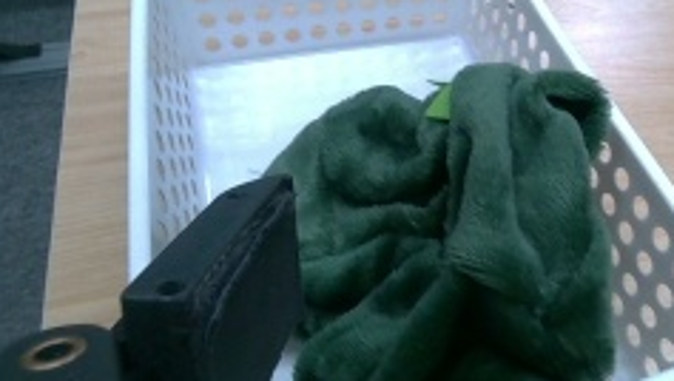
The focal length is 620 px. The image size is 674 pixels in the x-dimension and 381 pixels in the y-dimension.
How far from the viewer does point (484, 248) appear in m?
0.168

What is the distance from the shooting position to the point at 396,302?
20.9 centimetres

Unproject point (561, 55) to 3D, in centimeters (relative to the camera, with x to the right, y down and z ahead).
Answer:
(9.3, -5.6, 24.4)

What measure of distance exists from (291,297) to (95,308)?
19.1cm

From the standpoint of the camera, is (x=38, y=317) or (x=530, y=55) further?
(x=38, y=317)

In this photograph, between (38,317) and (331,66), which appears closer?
(331,66)

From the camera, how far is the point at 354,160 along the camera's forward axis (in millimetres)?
241

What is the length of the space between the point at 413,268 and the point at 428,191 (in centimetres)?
2.8

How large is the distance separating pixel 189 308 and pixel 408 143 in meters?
0.174

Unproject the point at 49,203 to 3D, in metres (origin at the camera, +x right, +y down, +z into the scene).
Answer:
(-0.447, 0.019, 1.066)

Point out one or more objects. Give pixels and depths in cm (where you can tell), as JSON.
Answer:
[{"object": "dark green plush cloth", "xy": [450, 251], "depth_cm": 17.4}, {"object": "white perforated plastic basket", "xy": [163, 123]}]

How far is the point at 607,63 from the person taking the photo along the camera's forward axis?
0.348 metres

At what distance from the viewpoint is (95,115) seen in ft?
1.096

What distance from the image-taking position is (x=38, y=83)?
123.8cm

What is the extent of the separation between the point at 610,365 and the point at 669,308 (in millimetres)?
56

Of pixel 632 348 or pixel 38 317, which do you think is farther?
pixel 38 317

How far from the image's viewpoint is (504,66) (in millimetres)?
210

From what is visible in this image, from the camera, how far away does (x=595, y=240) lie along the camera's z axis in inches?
6.54
